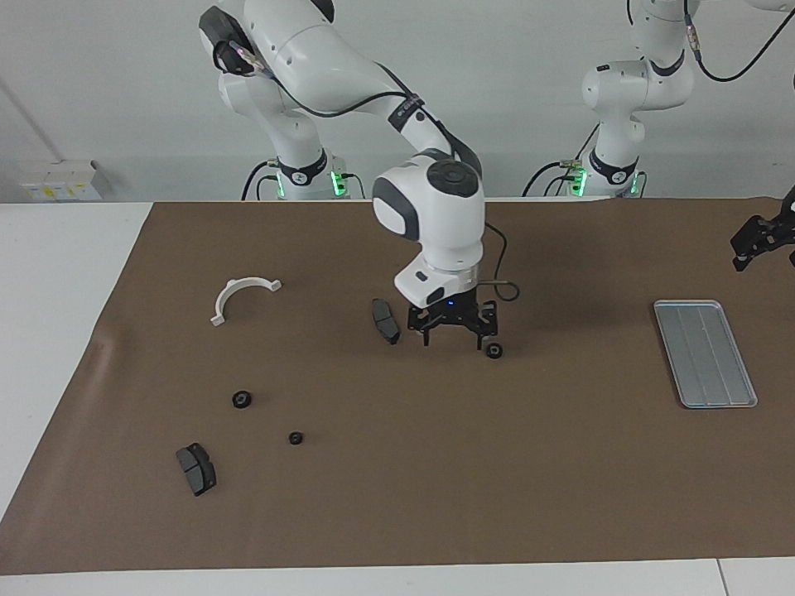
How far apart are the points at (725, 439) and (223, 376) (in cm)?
92.2
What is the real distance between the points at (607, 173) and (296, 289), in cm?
82.1
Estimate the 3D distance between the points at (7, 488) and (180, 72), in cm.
129.4
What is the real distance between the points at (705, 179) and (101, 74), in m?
2.187
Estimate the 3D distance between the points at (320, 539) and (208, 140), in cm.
155.2
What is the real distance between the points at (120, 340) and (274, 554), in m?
0.532
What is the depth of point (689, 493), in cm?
84.4
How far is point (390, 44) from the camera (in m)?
1.562
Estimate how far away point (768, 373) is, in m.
0.982
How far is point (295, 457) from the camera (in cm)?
86.7
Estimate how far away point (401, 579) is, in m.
0.767
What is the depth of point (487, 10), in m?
1.496
